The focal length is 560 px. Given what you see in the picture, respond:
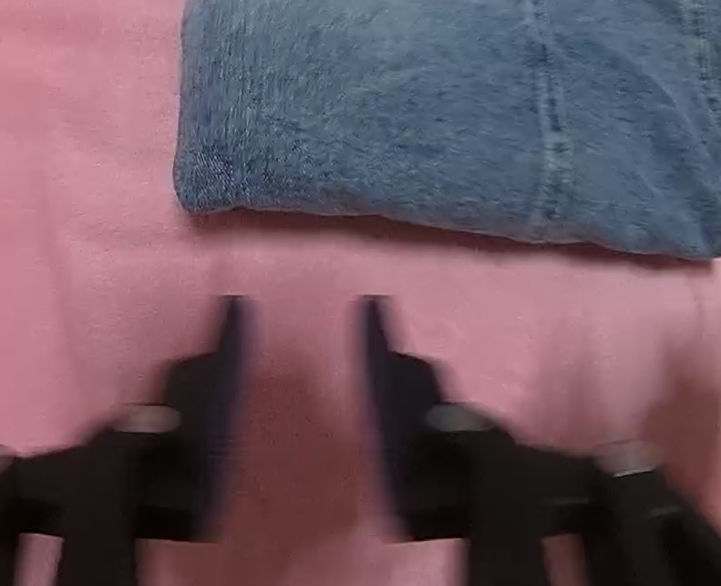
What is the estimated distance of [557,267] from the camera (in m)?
0.241

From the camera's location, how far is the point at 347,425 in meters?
0.228

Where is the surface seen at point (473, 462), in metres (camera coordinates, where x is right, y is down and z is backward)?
(0.016, 0.024, -0.076)

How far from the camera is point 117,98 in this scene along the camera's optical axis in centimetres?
18.9

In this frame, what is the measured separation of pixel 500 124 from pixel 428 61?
3.8cm

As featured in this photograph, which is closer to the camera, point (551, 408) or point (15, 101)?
point (15, 101)

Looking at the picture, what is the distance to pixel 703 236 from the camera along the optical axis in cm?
24.2

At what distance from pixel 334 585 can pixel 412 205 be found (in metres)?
0.174

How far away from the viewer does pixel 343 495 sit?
23.3 centimetres

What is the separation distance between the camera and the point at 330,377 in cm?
22.3

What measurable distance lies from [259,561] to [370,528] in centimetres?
5.1

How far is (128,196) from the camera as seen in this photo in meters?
0.199

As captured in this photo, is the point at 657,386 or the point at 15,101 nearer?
the point at 15,101

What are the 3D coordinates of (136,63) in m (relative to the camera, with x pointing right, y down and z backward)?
(-0.087, -0.086, -0.190)

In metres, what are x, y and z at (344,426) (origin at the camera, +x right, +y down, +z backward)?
(-0.006, 0.056, -0.228)

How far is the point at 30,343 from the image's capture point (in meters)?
0.199

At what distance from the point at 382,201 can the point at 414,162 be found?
0.062ft

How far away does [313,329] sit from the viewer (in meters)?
0.219

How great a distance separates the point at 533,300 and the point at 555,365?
0.034 meters

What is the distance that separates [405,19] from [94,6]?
127mm
